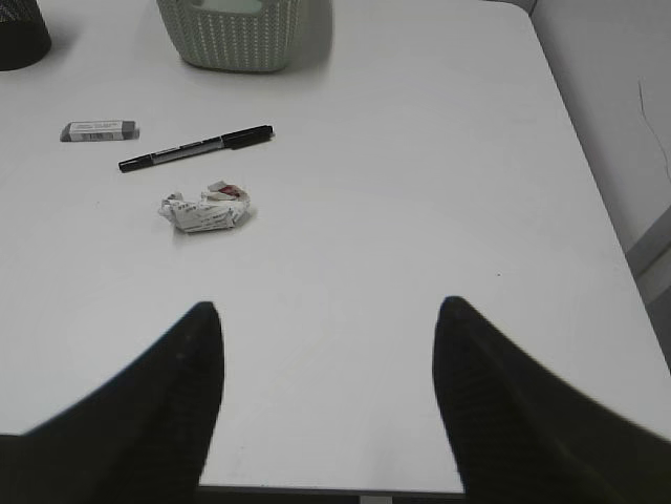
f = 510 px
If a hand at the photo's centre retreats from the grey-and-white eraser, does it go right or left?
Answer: right
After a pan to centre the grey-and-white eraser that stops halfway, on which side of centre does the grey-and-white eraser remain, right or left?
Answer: left
